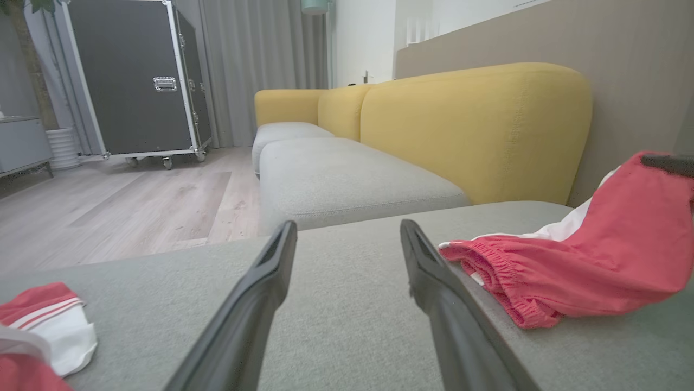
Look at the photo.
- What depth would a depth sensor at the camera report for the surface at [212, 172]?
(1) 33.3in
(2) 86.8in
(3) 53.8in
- 2
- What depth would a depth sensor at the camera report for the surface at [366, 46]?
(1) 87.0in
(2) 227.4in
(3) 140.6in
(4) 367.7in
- 1
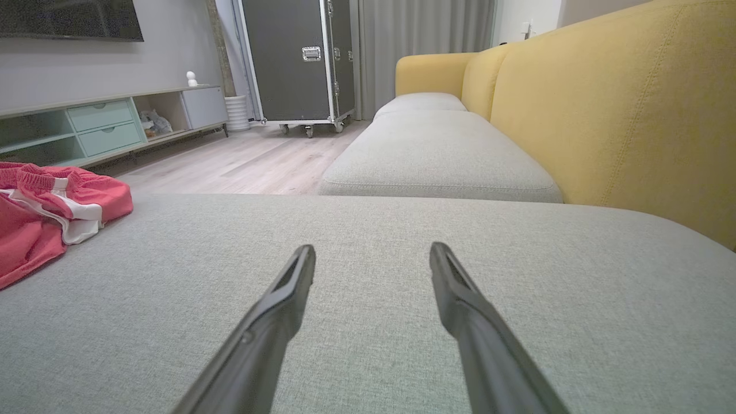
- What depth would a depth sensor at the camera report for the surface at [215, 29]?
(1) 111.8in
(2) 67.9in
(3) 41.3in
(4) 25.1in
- 1
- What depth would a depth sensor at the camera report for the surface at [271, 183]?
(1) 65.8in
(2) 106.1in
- 1
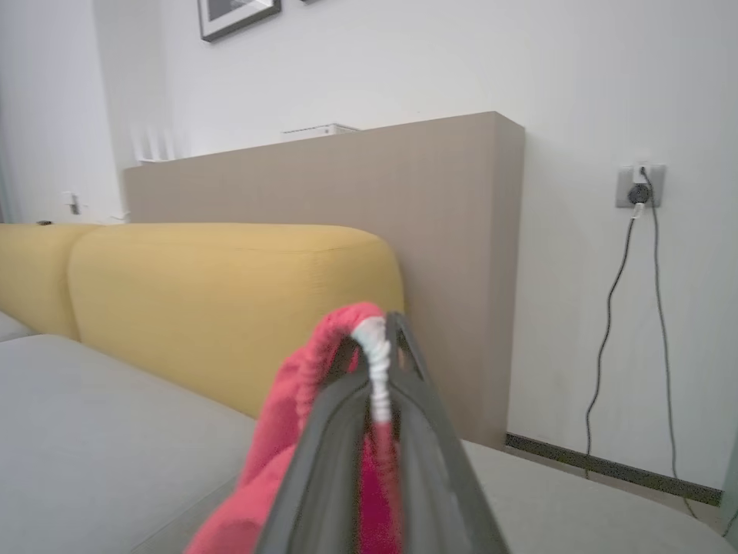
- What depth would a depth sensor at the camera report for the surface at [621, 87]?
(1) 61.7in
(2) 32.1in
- 2
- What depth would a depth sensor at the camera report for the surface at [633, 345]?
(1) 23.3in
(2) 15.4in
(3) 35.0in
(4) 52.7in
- 3
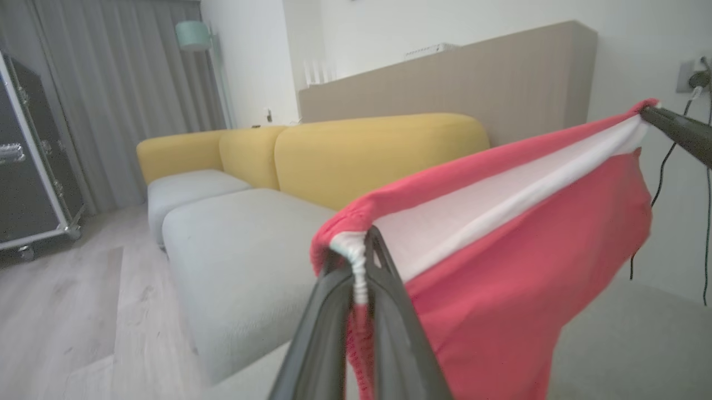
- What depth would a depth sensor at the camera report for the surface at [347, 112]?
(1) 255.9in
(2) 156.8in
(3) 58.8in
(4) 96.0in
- 3
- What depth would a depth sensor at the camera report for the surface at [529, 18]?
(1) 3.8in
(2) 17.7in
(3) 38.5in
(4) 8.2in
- 3
